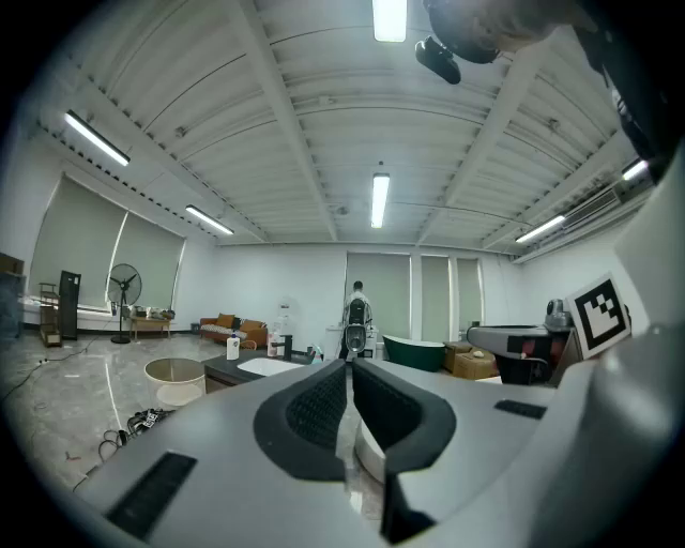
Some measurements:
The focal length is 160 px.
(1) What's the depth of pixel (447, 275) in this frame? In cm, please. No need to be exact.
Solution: 345 centimeters or so.
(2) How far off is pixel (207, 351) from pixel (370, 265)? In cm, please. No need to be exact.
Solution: Roughly 400 centimeters.
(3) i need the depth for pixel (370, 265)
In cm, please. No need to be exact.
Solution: About 371 centimeters.
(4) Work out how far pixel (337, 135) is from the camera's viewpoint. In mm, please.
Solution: Maybe 1341 millimeters.
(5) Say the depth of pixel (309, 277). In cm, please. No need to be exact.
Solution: Estimated at 370 centimeters.
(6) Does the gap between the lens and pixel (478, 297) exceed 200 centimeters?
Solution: Yes
